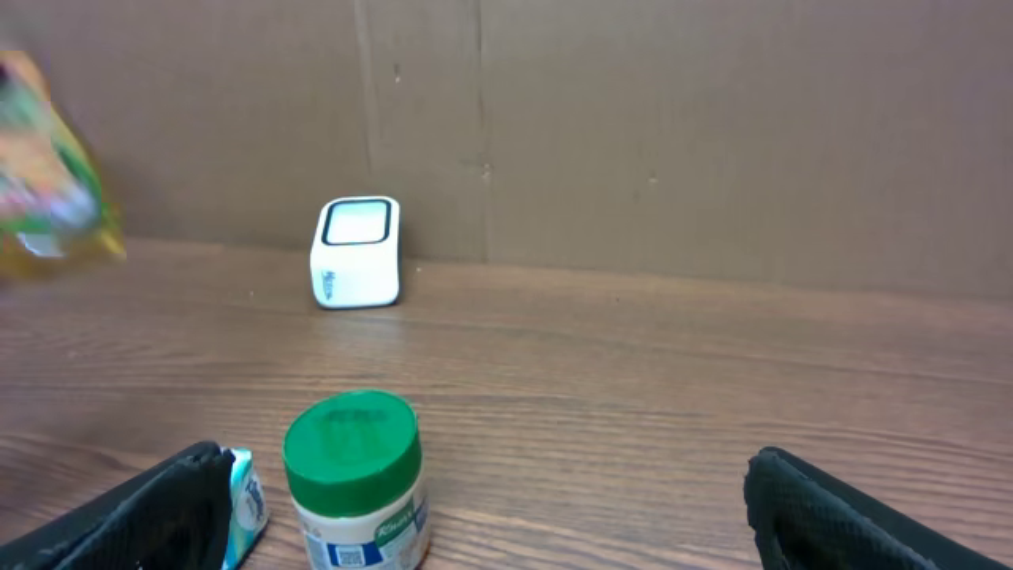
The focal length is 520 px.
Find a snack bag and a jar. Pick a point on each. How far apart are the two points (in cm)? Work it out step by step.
Snack bag: at (57, 216), depth ~ 26.7 cm
Jar: at (353, 445), depth ~ 24.6 cm
Difference in the image plane ~ 19.8 cm
Depth difference = 26.7 - 24.6 = 2.1 cm
Distance = sqrt(difference in the image plane**2 + depth difference**2) = sqrt(19.8**2 + 2.1**2) = 19.9 cm
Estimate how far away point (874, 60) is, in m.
0.474
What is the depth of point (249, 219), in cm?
72.7
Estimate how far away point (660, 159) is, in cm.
55.8
